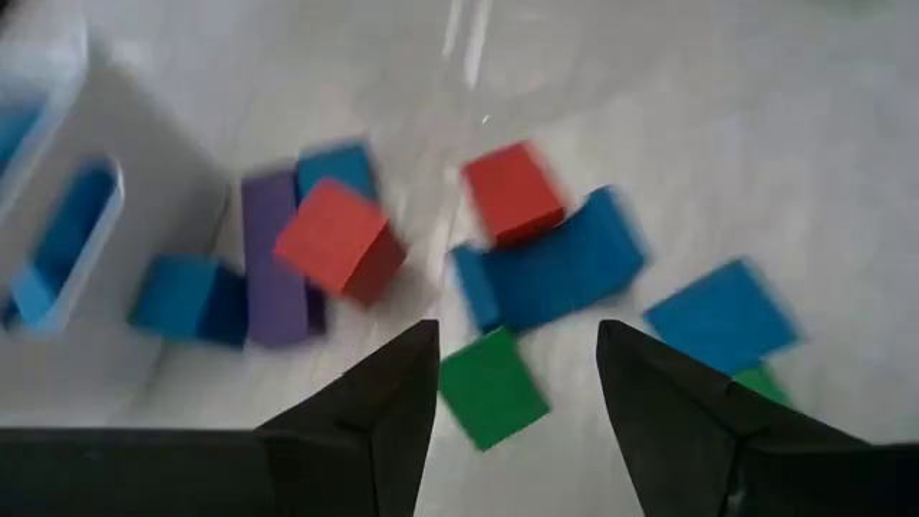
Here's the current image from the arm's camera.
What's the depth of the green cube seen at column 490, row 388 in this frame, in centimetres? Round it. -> approx. 15 cm
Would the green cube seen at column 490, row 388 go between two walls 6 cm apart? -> yes
